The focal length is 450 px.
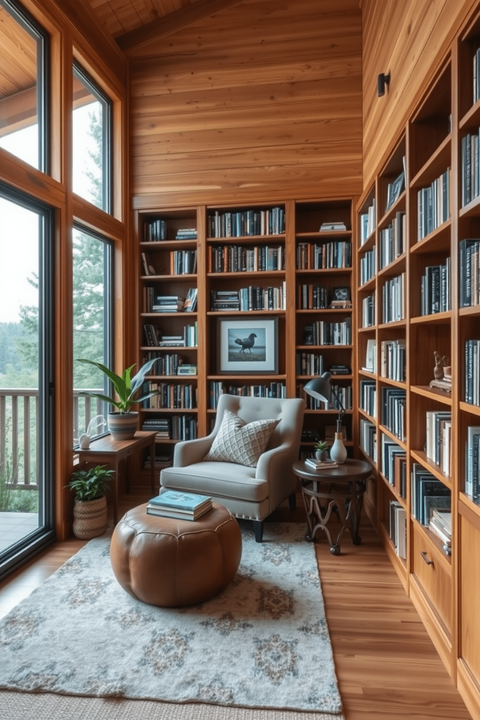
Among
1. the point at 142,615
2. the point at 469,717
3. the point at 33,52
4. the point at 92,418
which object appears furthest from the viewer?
the point at 92,418

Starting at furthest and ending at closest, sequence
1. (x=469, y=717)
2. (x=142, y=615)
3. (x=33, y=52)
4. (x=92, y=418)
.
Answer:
1. (x=92, y=418)
2. (x=33, y=52)
3. (x=142, y=615)
4. (x=469, y=717)

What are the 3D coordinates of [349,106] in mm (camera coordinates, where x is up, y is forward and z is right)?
(2148, 3787, 923)

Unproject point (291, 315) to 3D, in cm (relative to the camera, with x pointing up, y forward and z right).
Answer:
(39, 388, 45)

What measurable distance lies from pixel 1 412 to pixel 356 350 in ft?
8.78

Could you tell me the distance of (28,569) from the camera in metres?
2.57

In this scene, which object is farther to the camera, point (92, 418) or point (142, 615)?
point (92, 418)

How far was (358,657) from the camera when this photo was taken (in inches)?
71.2

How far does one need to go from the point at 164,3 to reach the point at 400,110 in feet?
8.73

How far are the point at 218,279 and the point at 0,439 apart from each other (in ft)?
7.68

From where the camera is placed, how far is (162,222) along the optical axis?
416 cm

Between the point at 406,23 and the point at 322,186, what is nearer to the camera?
the point at 406,23

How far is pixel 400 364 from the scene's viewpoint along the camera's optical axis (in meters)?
2.52

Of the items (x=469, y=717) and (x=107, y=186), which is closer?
(x=469, y=717)

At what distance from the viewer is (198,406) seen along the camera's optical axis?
401 centimetres

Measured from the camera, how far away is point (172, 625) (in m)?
2.00

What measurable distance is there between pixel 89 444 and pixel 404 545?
2.15 m

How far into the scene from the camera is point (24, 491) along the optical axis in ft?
9.37

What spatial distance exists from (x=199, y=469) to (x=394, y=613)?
149 cm

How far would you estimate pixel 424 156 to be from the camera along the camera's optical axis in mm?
2221

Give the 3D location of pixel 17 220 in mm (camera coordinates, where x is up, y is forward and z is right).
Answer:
(841, 2695, -1339)

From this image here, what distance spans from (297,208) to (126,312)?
1.81 m

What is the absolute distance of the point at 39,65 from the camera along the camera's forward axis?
9.57 feet
